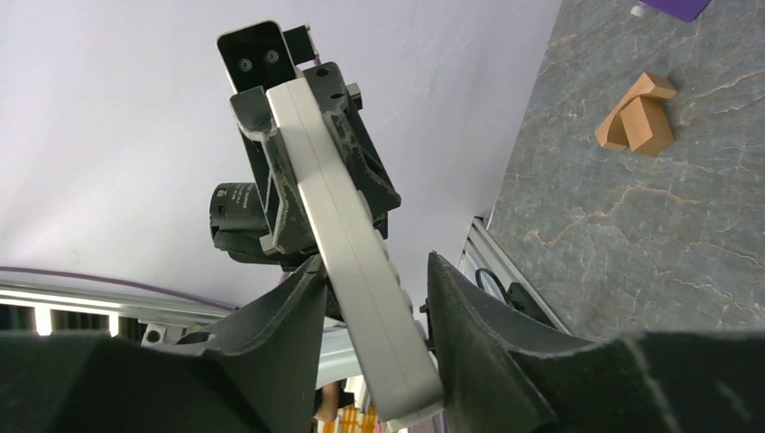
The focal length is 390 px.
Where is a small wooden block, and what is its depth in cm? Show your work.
Position in the image: (644, 117)
Endpoints: (635, 98), (656, 154)
Apparent size = sqrt((656 - 635)^2 + (154 - 98)^2) = 60 px
Physical size: about 5.6 cm
Distance from the camera = focal length * physical size / apparent size = 390 * 5.6 / 60 = 36.4 cm
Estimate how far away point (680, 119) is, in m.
0.347
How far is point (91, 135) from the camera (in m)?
0.636
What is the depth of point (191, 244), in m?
0.728
